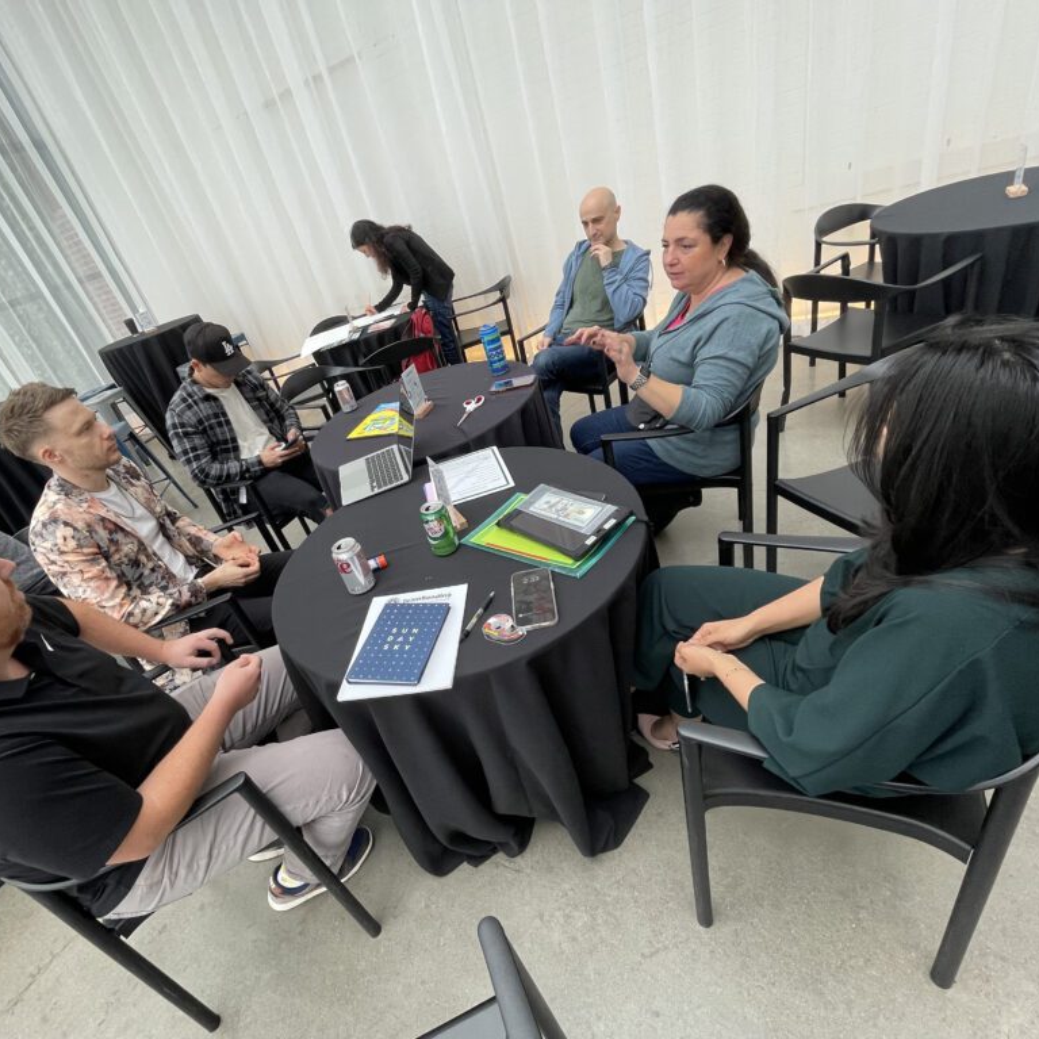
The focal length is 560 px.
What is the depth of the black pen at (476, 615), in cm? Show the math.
Edges: (495, 593), (461, 637)
Real size across the view ≈ 10.9 cm
Apparent size = √((495 - 461)² + (637 - 593)²) = 56 px
Depth = focal length × real size / apparent size = 560 × 10.9 / 56 = 109.0 cm
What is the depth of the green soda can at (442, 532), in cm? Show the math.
Edges: (430, 502), (449, 555)
Real size across the view ≈ 13.0 cm
Apparent size = √((449 - 430)² + (555 - 502)²) = 56 px
Depth = focal length × real size / apparent size = 560 × 13.0 / 56 = 130.0 cm
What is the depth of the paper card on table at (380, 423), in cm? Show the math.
Edges: (347, 434), (413, 431)
Real size across the view ≈ 25.1 cm
Apparent size = √((413 - 347)² + (434 - 431)²) = 66 px
Depth = focal length × real size / apparent size = 560 × 25.1 / 66 = 213.0 cm
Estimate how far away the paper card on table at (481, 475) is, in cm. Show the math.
Edges: (446, 486), (506, 465)
Real size across the view ≈ 18.4 cm
Apparent size = √((506 - 446)² + (486 - 465)²) = 64 px
Depth = focal length × real size / apparent size = 560 × 18.4 / 64 = 161.0 cm
